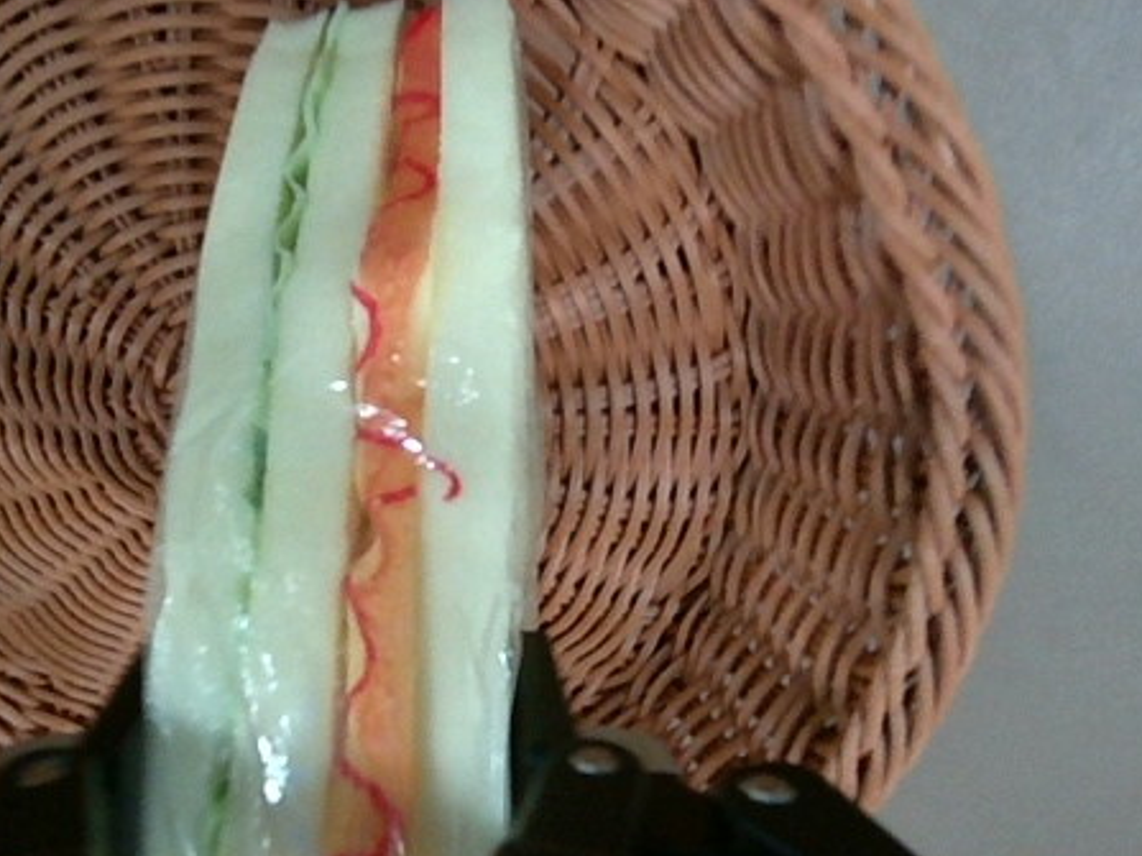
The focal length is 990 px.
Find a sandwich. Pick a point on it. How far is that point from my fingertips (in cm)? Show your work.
Where the fingertips would meet: pixel (395, 678), depth ≈ 16.3 cm
Sandwich: pixel (351, 486), depth ≈ 13.2 cm
Forward = object depth − fingertip depth = 13.2 − 16.3 = -3.1 cm
Right of the fingertips ≈ -0.4 cm
Down from the fingertips ≈ -3.6 cm
Straight-line distance = √(forward² + right² + down²) = √((-3.1)² + (-0.4)² + (-3.6)²) = 4.8 cm
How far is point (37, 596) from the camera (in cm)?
25.7
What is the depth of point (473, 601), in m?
0.130
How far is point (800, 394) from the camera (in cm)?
19.3
